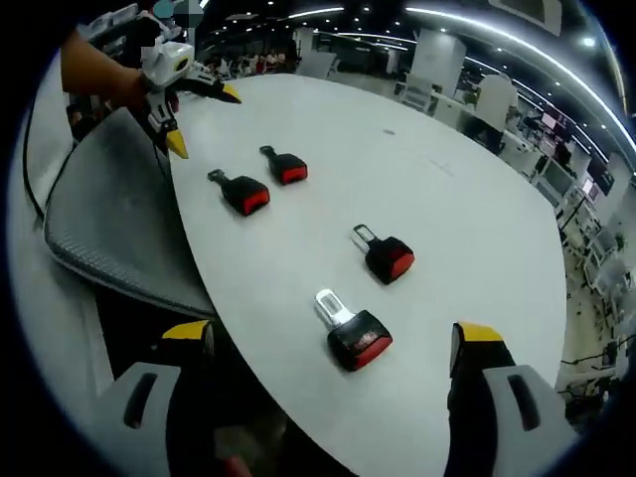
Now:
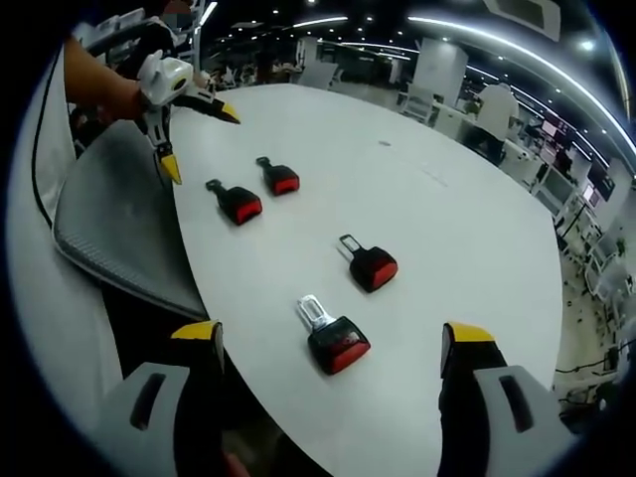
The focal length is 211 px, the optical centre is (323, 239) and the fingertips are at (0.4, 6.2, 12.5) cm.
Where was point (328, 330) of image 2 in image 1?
[349, 326]
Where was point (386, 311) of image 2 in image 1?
[404, 302]
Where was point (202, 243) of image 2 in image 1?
[207, 236]
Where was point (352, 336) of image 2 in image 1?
[374, 331]
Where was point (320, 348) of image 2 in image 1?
[341, 345]
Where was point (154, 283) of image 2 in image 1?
[153, 282]
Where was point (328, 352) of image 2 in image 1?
[349, 349]
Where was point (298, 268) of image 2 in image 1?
[312, 261]
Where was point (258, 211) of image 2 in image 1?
[266, 201]
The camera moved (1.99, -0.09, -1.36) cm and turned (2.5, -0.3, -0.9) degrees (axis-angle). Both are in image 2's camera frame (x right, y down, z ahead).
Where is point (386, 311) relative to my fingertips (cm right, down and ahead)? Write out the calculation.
Match in image 1: (404, 302)
Lens distortion: too large to triangulate
Estimated depth ~ 24.7 cm
Right of the camera ~ 7.9 cm
Down from the camera ~ 9.1 cm
Offset = (right, down, depth) - fingertips = (7.9, 9.1, 24.7) - (0.4, 6.2, 12.5) = (7.5, 2.9, 12.2) cm
Between the fingers? no
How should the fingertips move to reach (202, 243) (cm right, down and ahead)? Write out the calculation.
Match in image 1: (207, 236)
Lens distortion: too large to triangulate
Estimated depth ~ 28.1 cm
Right of the camera ~ -18.4 cm
Down from the camera ~ 0.7 cm
Offset = (right, down, depth) - fingertips = (-18.4, 0.7, 28.1) - (0.4, 6.2, 12.5) = (-18.8, -5.5, 15.6) cm
Between the fingers? no
